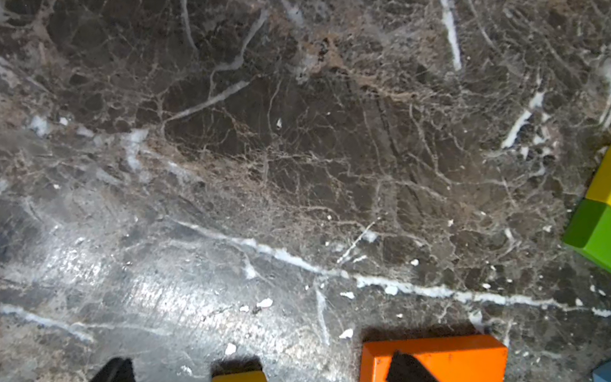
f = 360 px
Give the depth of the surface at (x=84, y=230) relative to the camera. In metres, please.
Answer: Roughly 0.17 metres.
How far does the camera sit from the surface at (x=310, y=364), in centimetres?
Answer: Somewhere near 22 centimetres.
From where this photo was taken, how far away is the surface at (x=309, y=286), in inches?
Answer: It's roughly 8 inches from the lens.
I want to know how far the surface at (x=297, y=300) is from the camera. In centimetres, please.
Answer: Its depth is about 21 centimetres.
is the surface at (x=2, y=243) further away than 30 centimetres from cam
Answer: No.
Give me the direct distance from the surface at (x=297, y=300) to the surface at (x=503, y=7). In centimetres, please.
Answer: 19 centimetres
